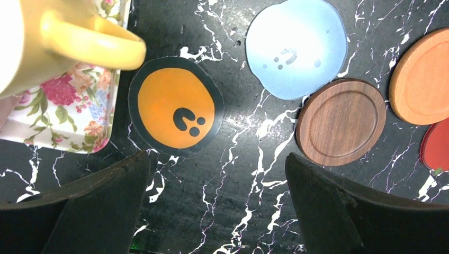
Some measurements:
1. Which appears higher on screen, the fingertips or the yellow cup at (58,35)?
The yellow cup at (58,35).
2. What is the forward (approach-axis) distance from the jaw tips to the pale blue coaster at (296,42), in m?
0.098m.
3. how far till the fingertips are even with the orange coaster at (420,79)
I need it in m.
0.088m.
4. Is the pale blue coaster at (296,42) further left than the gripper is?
No.
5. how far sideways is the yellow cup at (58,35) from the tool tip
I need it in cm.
6.4cm to the left.
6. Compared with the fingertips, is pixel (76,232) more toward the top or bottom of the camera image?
Bottom.
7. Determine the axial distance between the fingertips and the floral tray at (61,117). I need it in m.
0.050m.
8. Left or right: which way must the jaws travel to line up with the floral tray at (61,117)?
Left.
